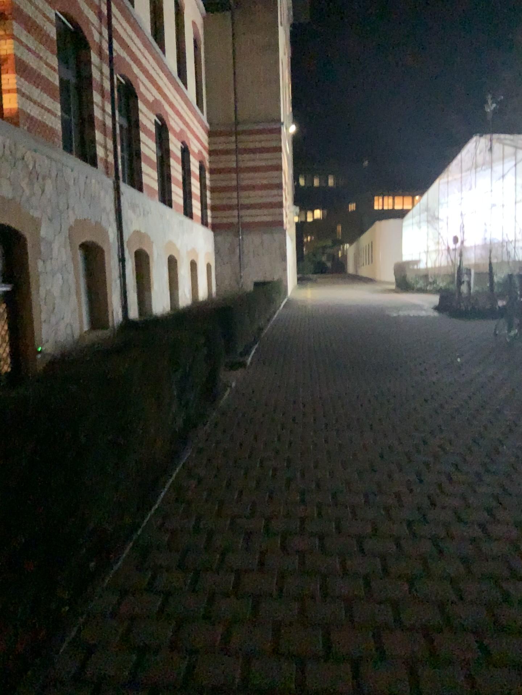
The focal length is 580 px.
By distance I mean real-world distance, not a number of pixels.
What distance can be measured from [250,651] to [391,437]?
2.81 meters

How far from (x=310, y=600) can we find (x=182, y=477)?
1588mm

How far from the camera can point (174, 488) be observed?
12.2 feet

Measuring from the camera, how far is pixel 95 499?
3070 millimetres

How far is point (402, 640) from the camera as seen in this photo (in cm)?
222

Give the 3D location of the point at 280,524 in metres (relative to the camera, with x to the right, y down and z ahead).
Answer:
(0.11, 1.02, 3.20)

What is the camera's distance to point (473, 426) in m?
4.89

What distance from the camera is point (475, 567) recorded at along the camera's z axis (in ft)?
8.96

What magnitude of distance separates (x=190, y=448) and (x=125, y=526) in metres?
1.36

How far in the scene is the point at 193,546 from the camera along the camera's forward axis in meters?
2.98

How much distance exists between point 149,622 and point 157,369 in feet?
7.09

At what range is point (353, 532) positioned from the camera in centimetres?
310

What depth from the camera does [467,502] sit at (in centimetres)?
344

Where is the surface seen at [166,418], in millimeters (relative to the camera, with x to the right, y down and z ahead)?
(-730, 608, 4504)

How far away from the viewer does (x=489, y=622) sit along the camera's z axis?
2324mm

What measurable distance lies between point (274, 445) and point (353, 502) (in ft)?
3.83

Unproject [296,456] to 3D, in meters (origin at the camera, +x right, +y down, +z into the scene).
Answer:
(0.27, 0.86, 4.28)
